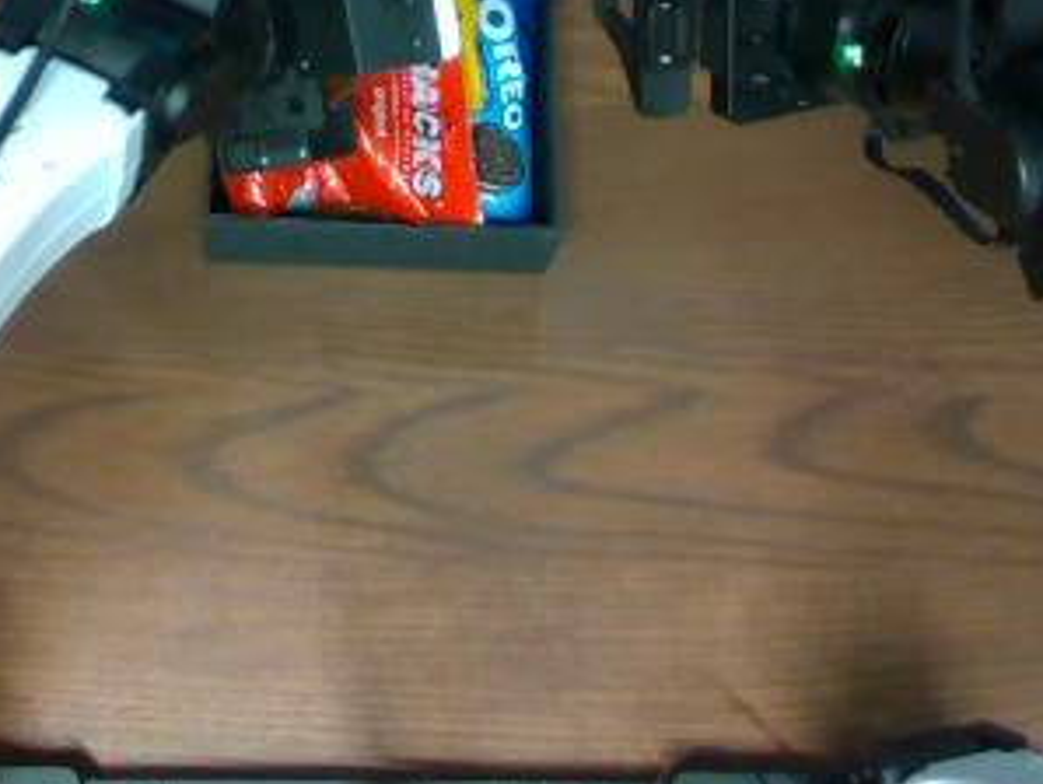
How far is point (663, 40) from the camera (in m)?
0.59
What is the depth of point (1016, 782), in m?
0.64
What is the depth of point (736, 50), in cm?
58.3
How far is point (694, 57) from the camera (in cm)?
60.2
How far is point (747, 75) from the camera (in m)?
0.59
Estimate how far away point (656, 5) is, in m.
0.59
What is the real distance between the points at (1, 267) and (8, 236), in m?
0.01
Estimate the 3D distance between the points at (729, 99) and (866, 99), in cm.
5.0
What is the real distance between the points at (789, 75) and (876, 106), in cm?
4.4
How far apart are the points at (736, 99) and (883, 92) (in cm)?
5.4
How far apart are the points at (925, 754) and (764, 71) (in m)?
0.32
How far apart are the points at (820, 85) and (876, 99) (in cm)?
3.1
